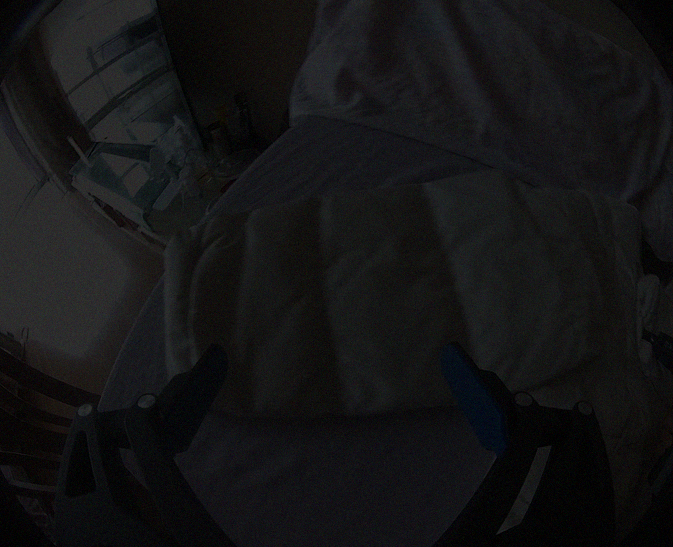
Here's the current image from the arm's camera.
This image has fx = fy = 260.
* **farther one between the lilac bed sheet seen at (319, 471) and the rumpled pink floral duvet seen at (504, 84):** the rumpled pink floral duvet
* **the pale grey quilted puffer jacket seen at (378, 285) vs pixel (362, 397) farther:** the pale grey quilted puffer jacket seen at (378, 285)
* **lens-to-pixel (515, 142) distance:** 24.1 cm
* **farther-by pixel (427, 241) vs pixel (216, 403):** 4.8 cm
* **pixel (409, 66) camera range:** 24.5 cm
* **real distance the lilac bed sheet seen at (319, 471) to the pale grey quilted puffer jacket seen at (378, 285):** 13.8 cm
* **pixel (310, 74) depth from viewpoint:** 32.5 cm
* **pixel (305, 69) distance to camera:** 33.0 cm
